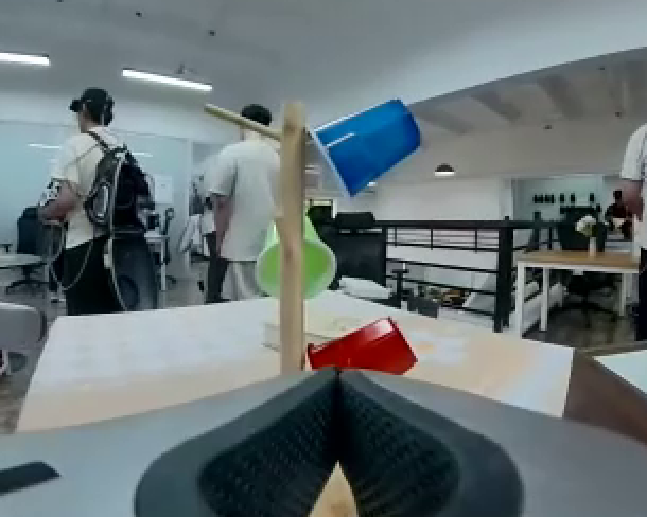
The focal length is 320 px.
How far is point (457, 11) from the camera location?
2.436m

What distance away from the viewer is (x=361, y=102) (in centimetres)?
360.0

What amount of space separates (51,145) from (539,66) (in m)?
6.625

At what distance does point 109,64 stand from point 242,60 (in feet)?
7.782

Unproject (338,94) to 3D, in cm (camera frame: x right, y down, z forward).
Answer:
(18.8, -217.2, 388.8)

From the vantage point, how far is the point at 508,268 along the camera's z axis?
243.6 cm

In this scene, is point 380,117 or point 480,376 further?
point 480,376

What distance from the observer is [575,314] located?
9.678 feet

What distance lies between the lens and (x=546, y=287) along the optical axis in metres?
2.550

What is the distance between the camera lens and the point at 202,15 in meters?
3.679

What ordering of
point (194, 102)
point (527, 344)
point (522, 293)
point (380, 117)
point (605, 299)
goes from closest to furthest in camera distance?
1. point (380, 117)
2. point (527, 344)
3. point (522, 293)
4. point (605, 299)
5. point (194, 102)

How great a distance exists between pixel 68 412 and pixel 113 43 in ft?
19.964

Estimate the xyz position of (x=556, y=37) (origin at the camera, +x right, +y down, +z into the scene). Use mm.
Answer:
(1884, -1725, 1828)

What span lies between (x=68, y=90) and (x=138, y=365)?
606.9 cm

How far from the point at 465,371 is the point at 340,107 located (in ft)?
13.235

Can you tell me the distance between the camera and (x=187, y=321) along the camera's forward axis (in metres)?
0.753

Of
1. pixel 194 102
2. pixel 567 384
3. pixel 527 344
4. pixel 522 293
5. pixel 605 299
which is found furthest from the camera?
pixel 194 102

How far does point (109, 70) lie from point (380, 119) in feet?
20.775

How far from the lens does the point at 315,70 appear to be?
13.779 feet

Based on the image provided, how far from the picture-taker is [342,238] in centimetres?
274.7

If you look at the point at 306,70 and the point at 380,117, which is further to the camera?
the point at 306,70

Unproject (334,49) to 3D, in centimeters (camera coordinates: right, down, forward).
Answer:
(12.9, -285.6, 382.8)

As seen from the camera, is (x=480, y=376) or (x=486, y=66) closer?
(x=480, y=376)
